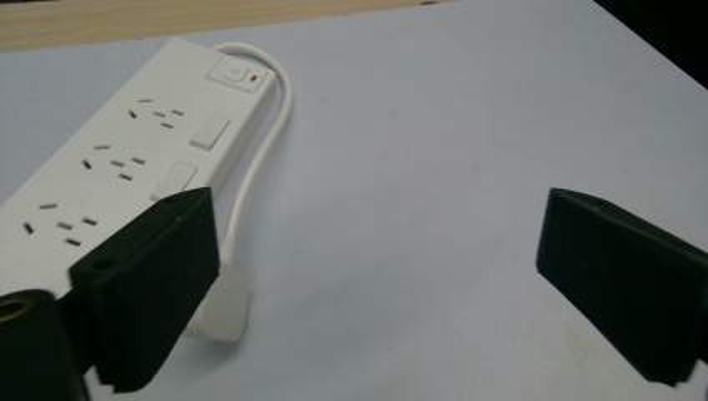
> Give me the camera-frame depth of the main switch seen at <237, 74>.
26.5 cm.
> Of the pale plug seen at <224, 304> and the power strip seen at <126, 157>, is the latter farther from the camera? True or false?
True.
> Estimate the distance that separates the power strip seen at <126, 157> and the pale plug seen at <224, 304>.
11.0 cm.
